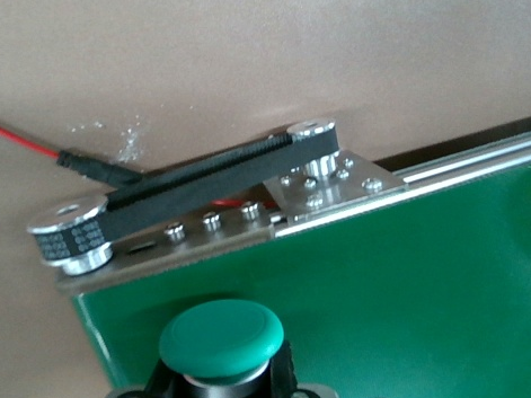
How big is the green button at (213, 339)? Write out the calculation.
Actual size ≈ 3.8 cm
Opposite edges: (159, 349), (282, 328)
Size in the image = √((282 − 159)² + (349 − 328)²) = 125 px
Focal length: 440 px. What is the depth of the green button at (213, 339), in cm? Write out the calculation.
Distance from the camera = focal length × actual size / size in the image = 440 × 3.8 / 125 = 13.4 cm
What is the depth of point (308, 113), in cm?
21.8
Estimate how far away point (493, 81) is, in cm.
23.2
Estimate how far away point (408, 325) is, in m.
0.185
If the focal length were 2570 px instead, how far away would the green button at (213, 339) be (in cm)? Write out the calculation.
Distance from the camera = focal length × actual size / size in the image = 2570 × 3.8 / 125 = 78.1 cm
